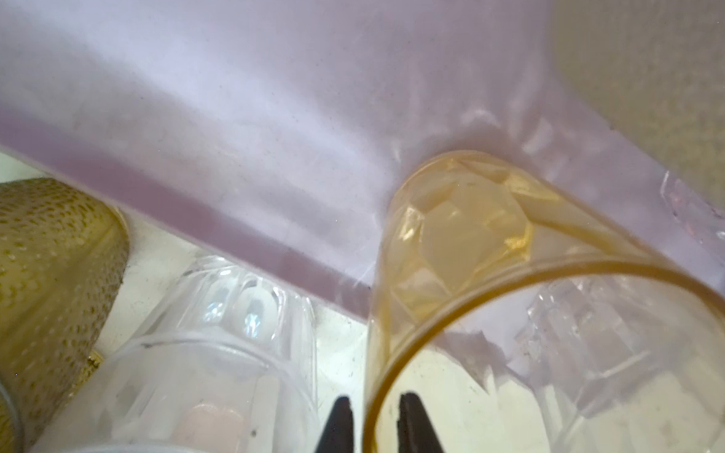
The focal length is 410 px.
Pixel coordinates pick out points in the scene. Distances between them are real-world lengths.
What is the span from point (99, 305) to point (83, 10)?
9.0 cm

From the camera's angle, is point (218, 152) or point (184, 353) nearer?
point (184, 353)

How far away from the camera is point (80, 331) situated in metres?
0.131

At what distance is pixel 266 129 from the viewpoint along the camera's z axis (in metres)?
0.149

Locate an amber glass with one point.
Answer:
(474,224)

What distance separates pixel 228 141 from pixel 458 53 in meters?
0.088

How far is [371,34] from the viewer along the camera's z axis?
0.441 feet

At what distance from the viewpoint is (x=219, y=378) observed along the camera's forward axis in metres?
0.121

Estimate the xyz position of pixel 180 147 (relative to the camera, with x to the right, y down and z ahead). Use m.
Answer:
(-0.067, -0.028, 0.152)

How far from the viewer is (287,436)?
122 mm

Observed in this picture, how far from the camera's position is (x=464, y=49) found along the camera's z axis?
0.137 metres

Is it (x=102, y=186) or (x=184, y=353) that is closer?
(x=184, y=353)

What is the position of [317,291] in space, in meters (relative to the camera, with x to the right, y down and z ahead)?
(-0.018, 0.024, 0.174)

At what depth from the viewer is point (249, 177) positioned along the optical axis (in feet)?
0.517

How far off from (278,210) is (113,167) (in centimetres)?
6.2

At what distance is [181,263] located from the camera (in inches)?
7.06

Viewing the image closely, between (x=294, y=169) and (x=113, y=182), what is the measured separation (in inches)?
2.61
